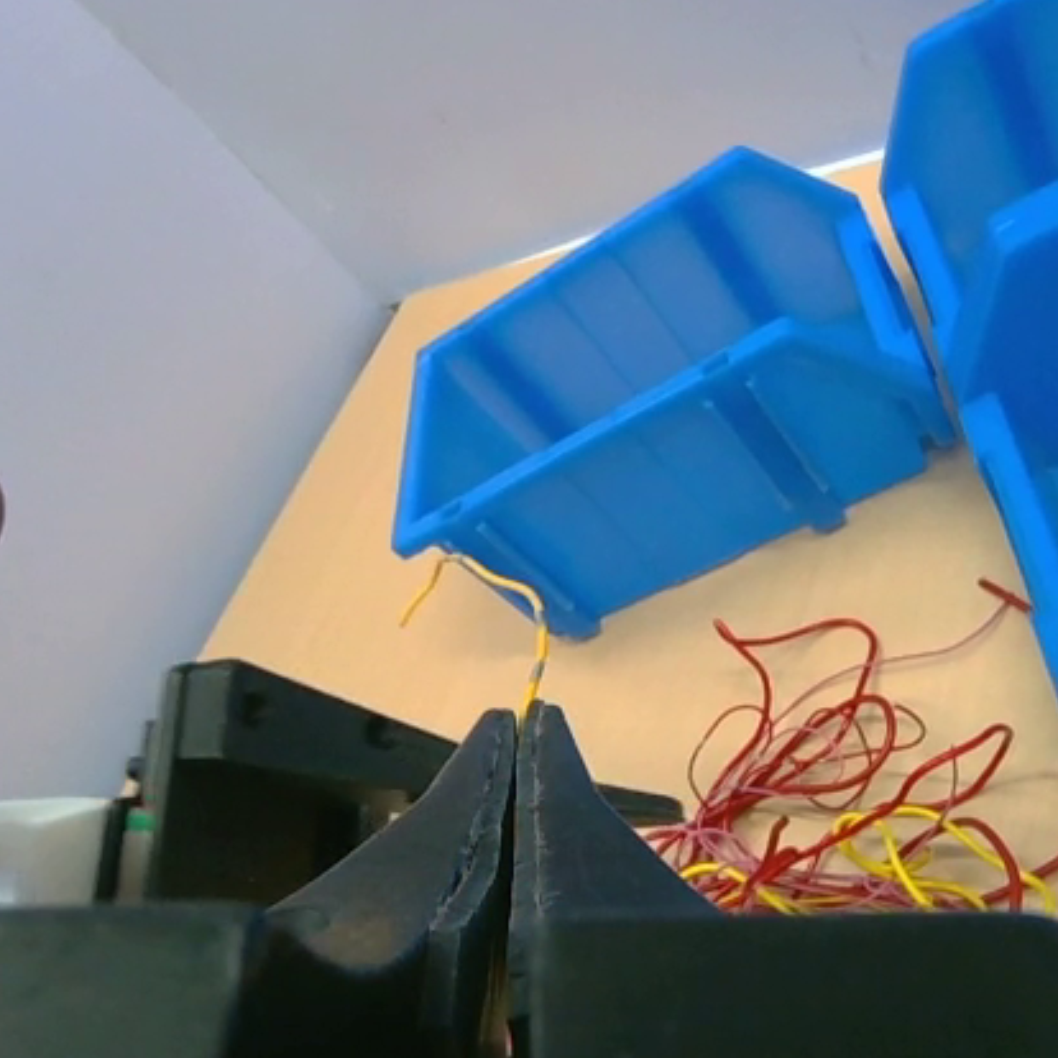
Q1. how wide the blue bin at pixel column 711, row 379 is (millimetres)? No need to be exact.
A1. roughly 236 mm

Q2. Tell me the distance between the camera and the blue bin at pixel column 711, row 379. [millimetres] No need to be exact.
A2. roughly 391 mm

